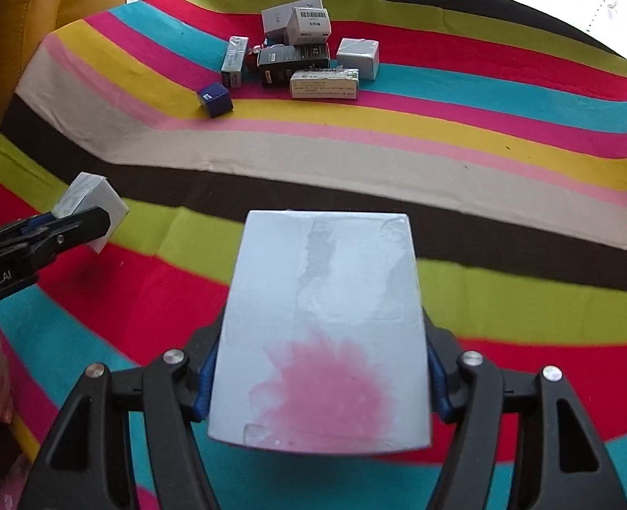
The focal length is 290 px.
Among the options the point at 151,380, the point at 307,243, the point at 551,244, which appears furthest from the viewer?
the point at 551,244

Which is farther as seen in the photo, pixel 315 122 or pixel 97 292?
pixel 315 122

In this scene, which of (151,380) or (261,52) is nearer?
(151,380)

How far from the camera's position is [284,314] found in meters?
0.09

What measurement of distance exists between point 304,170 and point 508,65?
1.125ft

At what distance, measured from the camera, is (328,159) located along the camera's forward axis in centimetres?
23.6

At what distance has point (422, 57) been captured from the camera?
0.30 m

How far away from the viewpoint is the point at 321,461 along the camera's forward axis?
0.376 ft

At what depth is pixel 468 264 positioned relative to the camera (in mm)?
169

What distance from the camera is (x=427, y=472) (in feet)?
0.34

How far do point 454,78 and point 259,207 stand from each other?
0.29m

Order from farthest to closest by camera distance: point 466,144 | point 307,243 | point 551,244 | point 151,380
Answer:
point 466,144 → point 551,244 → point 307,243 → point 151,380

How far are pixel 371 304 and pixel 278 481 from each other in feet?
0.33

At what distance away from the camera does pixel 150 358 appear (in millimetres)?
147

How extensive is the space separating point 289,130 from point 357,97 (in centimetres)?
9.8

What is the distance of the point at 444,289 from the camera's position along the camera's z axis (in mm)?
161

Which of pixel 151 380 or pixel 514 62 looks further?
pixel 514 62

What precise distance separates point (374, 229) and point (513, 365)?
0.382ft

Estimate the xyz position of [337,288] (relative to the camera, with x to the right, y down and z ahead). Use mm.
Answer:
(8, 11, 97)

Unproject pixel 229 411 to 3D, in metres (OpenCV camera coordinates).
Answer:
(-0.025, 0.046, 0.074)

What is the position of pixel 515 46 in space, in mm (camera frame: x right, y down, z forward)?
(298, -303, 268)

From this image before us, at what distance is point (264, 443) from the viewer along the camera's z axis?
6.9 centimetres

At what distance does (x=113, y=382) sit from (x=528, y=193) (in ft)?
0.97
